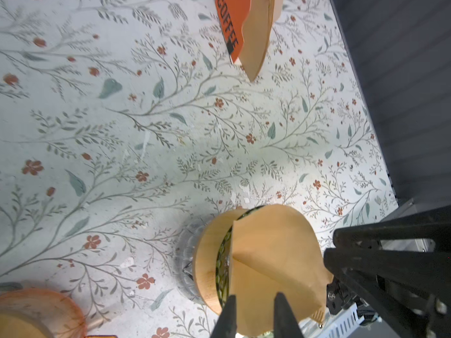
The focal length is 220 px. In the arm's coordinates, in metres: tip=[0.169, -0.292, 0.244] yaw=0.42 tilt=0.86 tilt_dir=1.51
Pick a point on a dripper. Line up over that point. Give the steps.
Dripper: at (208, 253)
Where the gripper would land: (170, 268)
Gap right in the image ≈ 0.015 m
Gap up in the image ≈ 0.019 m
Image right, in the arm's axes = (cos(yaw), sin(yaw)) = (cos(0.42), sin(0.42)) = (0.913, 0.408)
Image up, in the arm's axes = (-sin(yaw), cos(yaw)) = (-0.408, 0.913)
Move = gap right × image right + gap up × image up = 0.015 × (0.913, 0.408) + 0.019 × (-0.408, 0.913) = (0.006, 0.023) m
New position = tip + move = (0.169, -0.292) + (0.006, 0.023) = (0.175, -0.269) m
Length of the move = √(0.006² + 0.023²) = 0.024 m
Lined up before the move (within 0.02 m)? 0.024 ≥ 0.02, so no
